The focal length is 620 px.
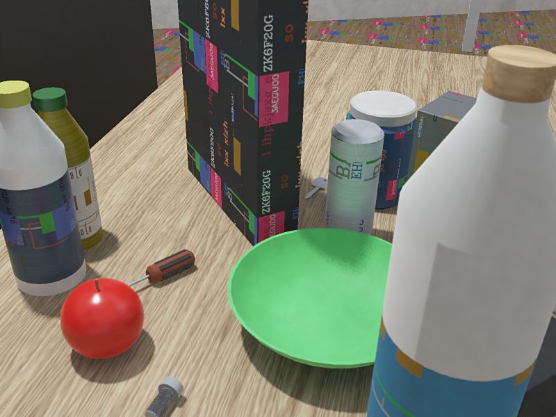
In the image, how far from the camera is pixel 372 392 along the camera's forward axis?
1.262 ft

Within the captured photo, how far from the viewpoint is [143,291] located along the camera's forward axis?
23.85 inches

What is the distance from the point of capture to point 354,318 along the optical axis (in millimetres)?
574

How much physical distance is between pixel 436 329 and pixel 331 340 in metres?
0.251

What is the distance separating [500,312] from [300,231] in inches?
13.69

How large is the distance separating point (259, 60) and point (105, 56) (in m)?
0.737

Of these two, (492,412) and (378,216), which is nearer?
(492,412)

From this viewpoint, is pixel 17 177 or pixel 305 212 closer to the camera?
pixel 17 177

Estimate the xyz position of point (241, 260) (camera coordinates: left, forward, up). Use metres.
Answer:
(0.035, 0.584, -0.049)

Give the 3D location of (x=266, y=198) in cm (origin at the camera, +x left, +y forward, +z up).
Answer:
(1.2, 63.5, 1.0)

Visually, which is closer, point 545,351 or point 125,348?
point 545,351

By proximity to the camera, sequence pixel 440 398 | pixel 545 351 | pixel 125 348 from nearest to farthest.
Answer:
pixel 440 398
pixel 545 351
pixel 125 348

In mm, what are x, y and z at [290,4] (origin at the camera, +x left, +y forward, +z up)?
(-11, 540, 179)

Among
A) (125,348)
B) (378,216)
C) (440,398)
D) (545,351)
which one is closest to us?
(440,398)

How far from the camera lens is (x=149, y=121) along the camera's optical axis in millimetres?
942

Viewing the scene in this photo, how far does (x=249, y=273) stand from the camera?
58.8 cm

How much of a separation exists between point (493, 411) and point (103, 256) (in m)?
0.444

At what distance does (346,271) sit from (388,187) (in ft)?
0.478

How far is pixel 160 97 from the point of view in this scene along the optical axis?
1.022 meters

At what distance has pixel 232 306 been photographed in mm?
529

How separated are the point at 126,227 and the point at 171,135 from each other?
0.787 feet

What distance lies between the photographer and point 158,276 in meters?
0.607

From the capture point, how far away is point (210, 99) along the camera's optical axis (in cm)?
68.2
